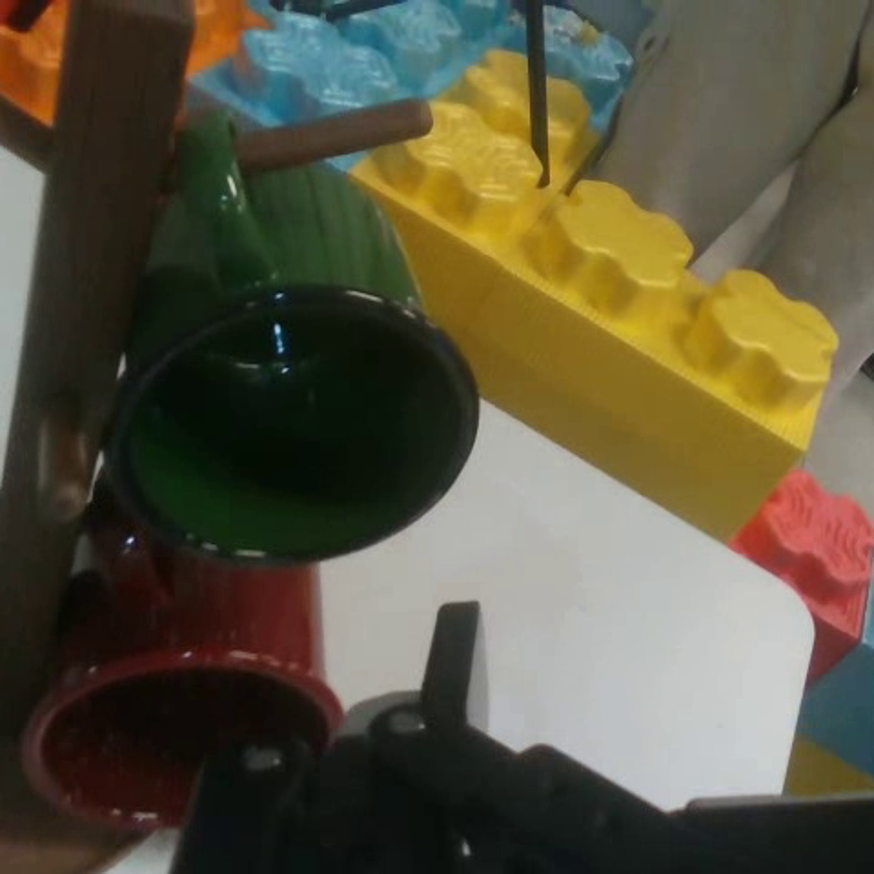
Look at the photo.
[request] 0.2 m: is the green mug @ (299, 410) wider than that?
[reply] Nope
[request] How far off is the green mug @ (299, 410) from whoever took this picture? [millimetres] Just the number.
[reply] 330
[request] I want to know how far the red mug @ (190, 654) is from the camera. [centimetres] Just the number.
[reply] 32.4
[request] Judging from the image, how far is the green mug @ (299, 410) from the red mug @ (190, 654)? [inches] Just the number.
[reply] 3.1
